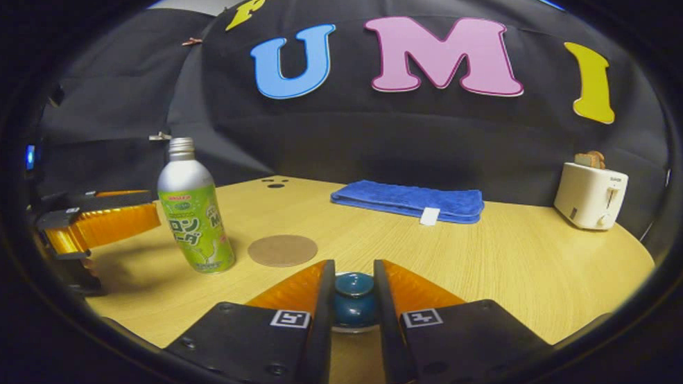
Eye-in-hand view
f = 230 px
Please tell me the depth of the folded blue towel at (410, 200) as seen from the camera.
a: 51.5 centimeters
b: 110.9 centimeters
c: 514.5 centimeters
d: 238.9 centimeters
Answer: a
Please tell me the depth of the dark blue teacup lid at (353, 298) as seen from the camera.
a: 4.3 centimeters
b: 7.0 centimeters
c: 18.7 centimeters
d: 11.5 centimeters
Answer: d
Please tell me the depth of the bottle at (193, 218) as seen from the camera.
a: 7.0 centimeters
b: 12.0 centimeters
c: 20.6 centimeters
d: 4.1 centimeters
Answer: c
